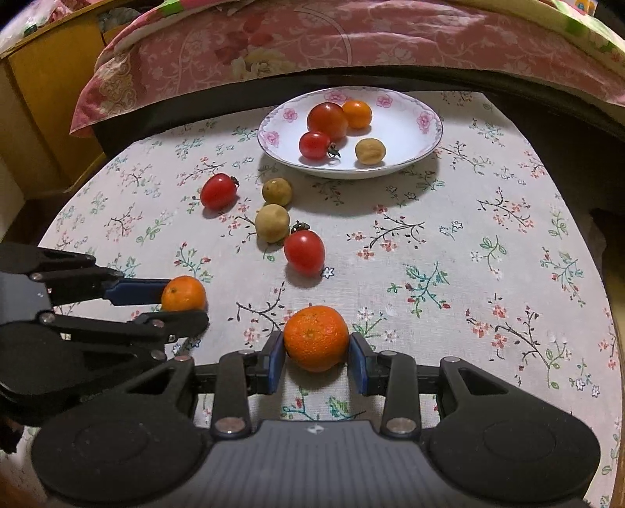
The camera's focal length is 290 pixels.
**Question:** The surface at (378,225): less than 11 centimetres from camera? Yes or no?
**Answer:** No.

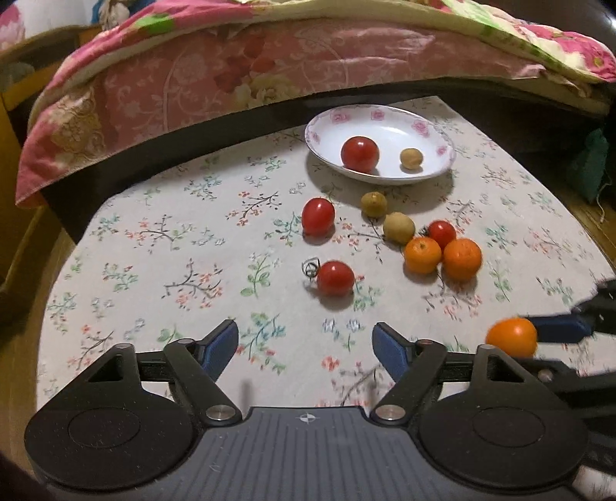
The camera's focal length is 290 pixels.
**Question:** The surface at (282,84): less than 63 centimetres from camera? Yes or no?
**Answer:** Yes.

